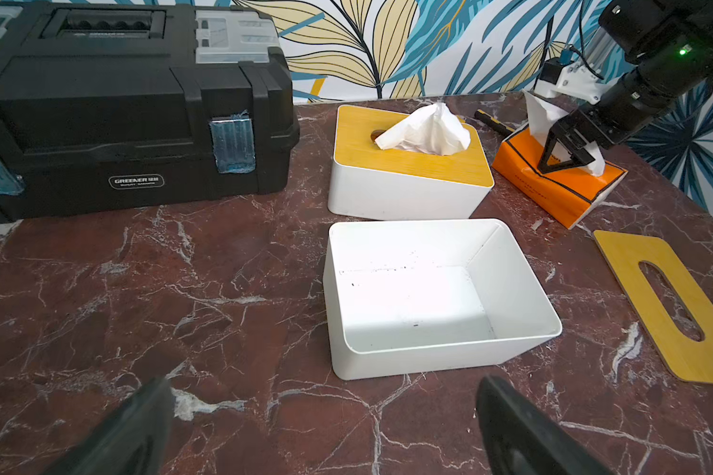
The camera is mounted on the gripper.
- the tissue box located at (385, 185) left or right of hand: right
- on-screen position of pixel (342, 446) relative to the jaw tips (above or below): below
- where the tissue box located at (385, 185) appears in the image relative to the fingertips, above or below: above
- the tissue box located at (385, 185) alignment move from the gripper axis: right by 0.082 metres; down by 0.075 metres
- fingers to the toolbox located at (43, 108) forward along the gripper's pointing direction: 0.253 metres
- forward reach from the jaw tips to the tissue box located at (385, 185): 0.325 metres
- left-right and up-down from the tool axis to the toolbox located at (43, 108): left by 0.270 metres; up by 0.031 metres
